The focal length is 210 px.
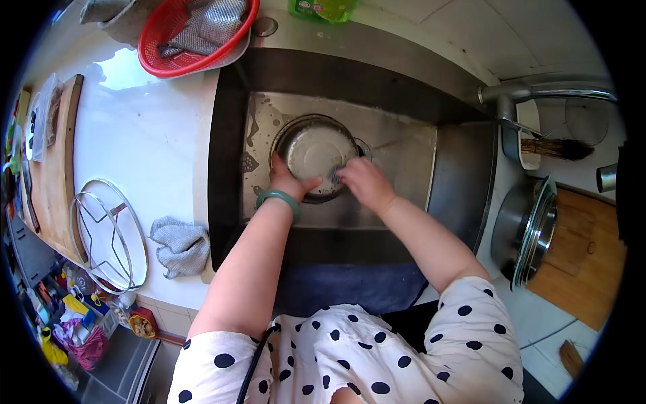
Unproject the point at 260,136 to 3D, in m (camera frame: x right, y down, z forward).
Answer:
(-0.131, -0.132, 0.453)

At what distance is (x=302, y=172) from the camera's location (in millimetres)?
394

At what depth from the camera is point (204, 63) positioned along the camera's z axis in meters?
0.17

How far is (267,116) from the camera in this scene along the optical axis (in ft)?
1.46

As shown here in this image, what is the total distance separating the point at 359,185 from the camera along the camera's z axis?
0.36 metres

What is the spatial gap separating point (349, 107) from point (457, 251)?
0.39 metres

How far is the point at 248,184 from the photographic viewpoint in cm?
46.8

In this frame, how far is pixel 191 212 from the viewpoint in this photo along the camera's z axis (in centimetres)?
25.1

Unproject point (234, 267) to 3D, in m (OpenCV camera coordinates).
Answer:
(-0.092, 0.082, 0.209)

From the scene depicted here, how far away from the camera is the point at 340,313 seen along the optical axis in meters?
0.27

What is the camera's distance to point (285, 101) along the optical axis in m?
0.44

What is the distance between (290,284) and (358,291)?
116 mm

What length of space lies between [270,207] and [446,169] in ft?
1.59

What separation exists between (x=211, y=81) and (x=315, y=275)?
0.32 m

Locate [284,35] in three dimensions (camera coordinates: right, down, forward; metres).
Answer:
(-0.051, -0.248, 0.251)

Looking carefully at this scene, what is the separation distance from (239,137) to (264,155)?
7.2 cm

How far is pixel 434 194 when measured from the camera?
0.53 m
